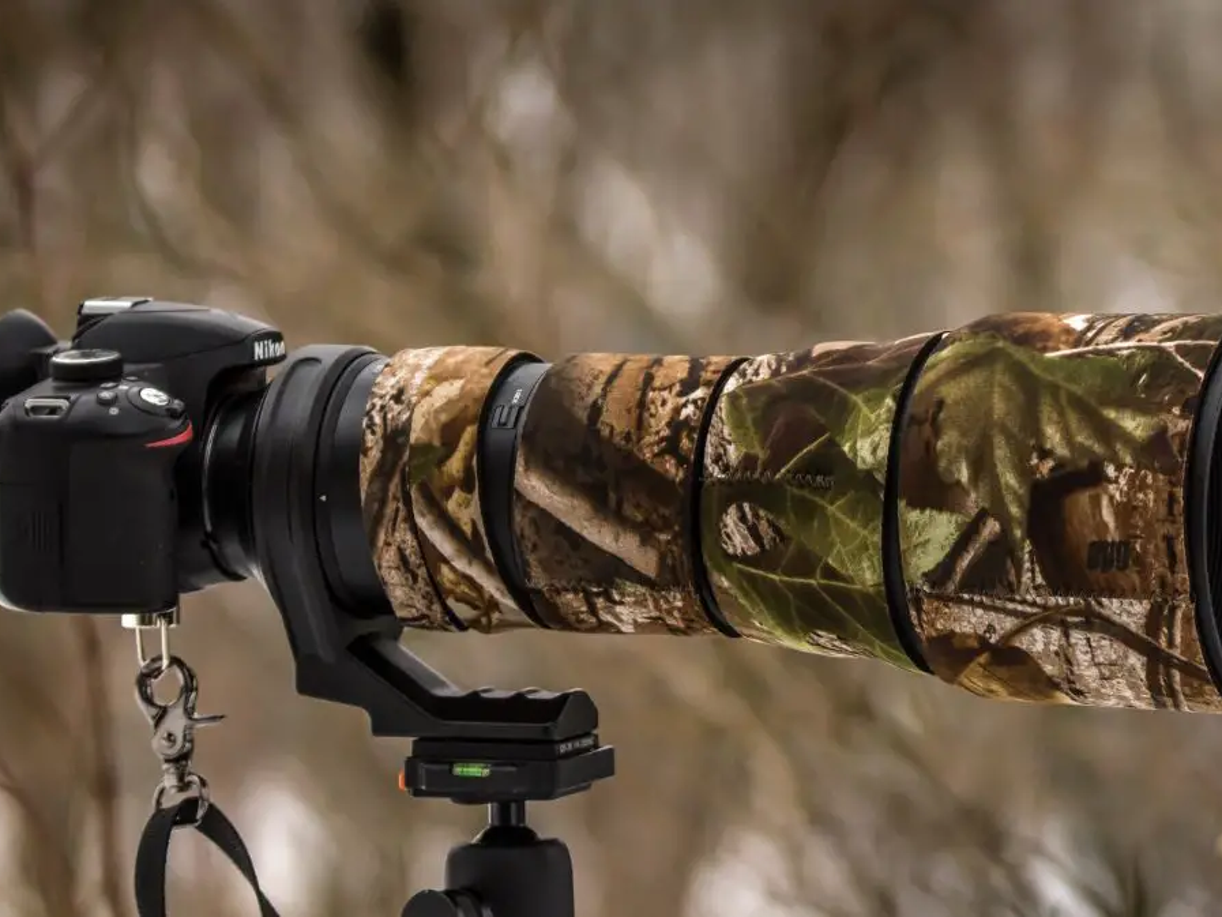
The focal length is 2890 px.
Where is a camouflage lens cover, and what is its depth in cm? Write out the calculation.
Location: (1059, 510)
Opposite edges: (1055, 318), (1061, 701)
Apparent size = √((1061 − 1055)² + (701 − 318)²) = 383 px
Real size ≈ 11.6 cm
Distance = focal length × real size / apparent size = 2890 × 11.6 / 383 = 87.5 cm
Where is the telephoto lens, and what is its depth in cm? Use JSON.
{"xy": [843, 502], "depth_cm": 91.1}
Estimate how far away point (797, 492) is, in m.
0.920
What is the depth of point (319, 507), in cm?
99.4
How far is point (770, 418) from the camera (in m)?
0.935
